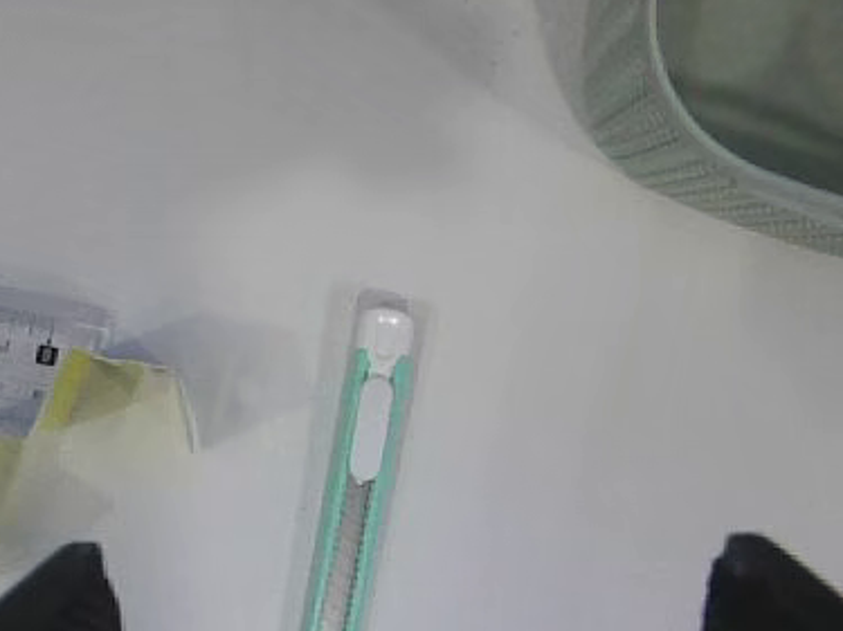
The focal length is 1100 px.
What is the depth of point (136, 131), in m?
0.307
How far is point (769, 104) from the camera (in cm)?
33.2
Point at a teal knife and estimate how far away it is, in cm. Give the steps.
Location: (349, 540)
Endpoints: (317, 527), (381, 540)
Size in pixels = sqrt((381 - 317)^2 + (540 - 527)^2) = 65 px
Physical size: about 1.8 cm
Distance from the camera = focal length * physical size / size in pixels = 1100 * 1.8 / 65 = 30.5 cm
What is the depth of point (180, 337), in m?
0.307
